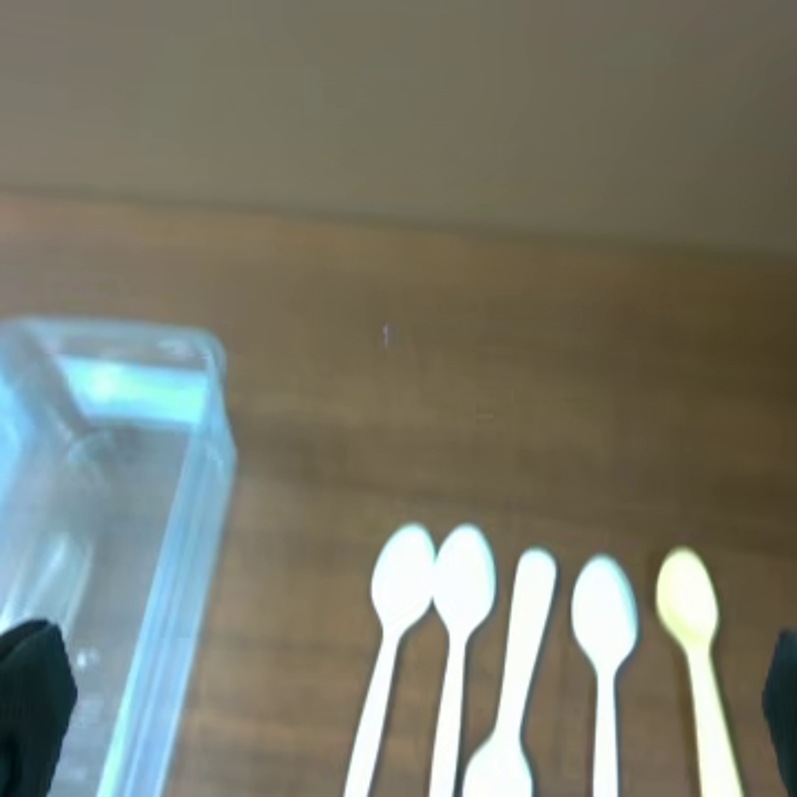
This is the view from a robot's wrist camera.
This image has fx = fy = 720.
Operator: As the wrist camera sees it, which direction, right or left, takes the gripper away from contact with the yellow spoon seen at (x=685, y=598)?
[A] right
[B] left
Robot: [B]
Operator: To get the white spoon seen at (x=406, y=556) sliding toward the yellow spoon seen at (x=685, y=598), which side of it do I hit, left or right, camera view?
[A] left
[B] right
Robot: [A]
